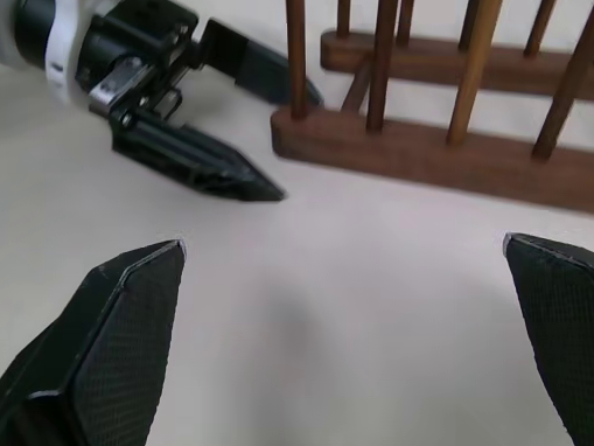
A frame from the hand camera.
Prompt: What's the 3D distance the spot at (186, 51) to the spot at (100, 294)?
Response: about 19.0 centimeters

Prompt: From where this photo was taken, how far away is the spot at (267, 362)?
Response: about 15.5 centimeters

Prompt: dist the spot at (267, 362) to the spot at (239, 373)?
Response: about 1.0 centimeters

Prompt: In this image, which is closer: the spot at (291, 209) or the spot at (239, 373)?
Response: the spot at (239, 373)

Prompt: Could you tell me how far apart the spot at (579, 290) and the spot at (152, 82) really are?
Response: about 18.9 centimeters

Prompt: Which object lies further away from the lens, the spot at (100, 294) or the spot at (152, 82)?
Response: the spot at (152, 82)

